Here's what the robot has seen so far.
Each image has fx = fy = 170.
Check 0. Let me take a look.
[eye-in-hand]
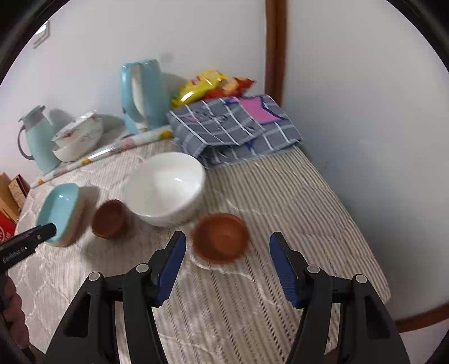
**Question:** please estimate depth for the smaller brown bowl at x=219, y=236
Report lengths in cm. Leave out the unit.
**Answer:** 22.3

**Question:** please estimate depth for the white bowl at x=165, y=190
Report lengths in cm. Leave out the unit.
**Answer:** 27.0

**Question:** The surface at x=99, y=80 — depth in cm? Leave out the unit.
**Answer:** 35.2

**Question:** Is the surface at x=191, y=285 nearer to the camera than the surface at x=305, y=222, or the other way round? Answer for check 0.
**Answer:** surface at x=191, y=285

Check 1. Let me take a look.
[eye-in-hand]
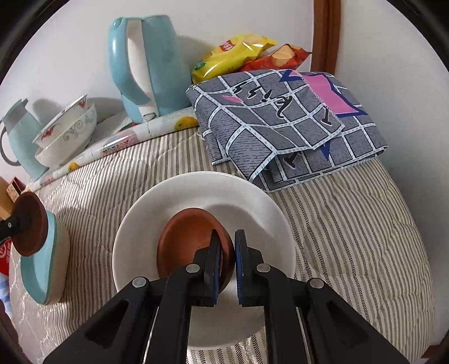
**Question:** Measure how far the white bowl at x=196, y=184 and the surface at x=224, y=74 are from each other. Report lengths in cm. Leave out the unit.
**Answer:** 25.7

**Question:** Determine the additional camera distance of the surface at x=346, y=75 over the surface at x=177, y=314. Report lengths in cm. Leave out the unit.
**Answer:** 24.6

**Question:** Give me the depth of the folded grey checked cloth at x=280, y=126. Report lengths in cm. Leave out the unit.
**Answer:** 18.7

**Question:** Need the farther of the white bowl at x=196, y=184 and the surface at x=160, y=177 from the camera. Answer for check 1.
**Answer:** surface at x=160, y=177

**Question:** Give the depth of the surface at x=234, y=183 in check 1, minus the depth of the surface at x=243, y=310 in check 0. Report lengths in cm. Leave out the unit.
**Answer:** -4.5

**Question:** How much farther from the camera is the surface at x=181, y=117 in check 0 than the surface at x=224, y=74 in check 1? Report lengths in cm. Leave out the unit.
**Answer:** 6.7

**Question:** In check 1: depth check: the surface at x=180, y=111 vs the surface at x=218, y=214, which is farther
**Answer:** surface at x=180, y=111

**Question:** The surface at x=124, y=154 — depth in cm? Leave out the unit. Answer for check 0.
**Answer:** 37.4

